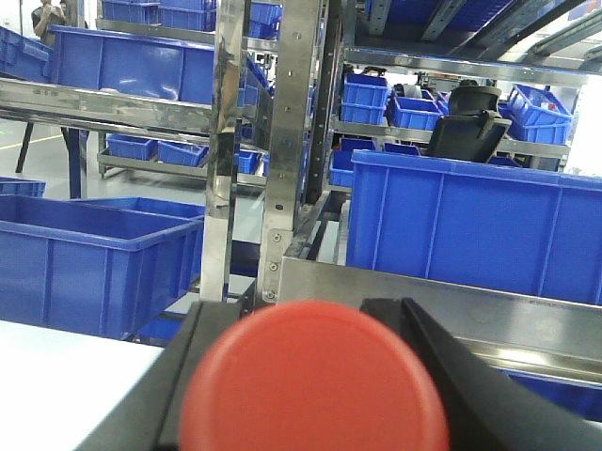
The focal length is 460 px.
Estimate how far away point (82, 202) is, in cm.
115.3
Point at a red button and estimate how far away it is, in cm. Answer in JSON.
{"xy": [304, 376], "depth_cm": 7.4}
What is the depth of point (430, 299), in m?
0.579
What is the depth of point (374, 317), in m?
0.113
